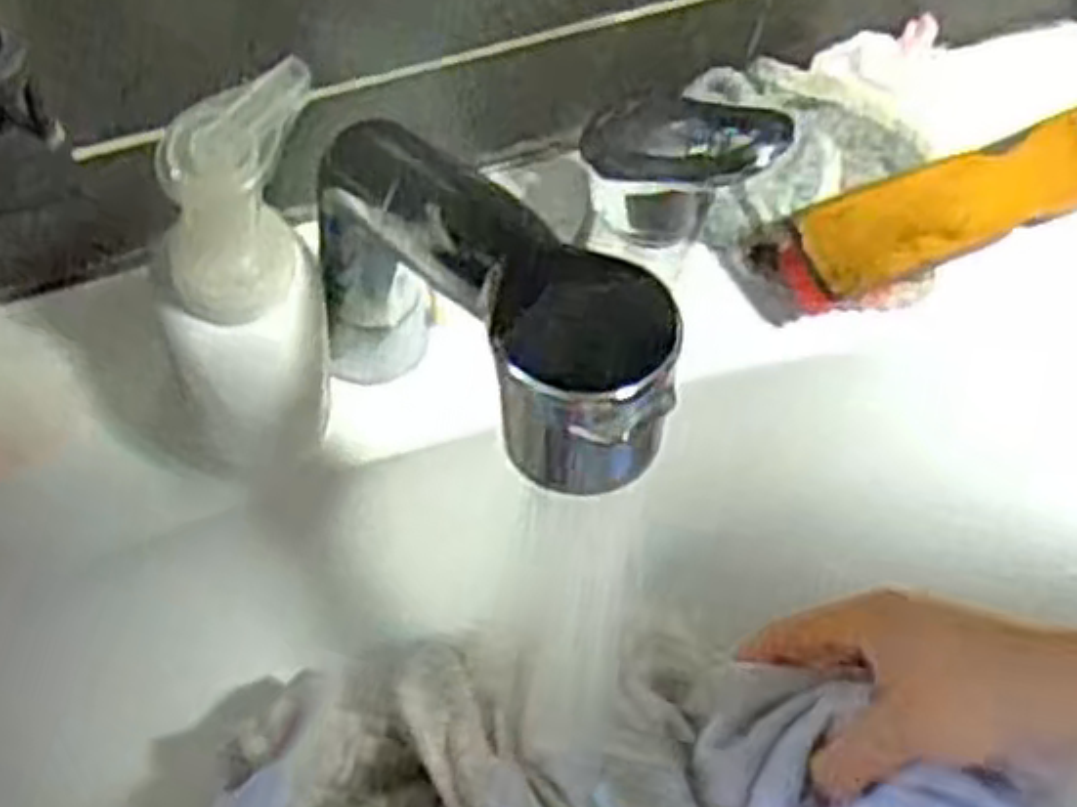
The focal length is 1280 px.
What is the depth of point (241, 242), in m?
0.409
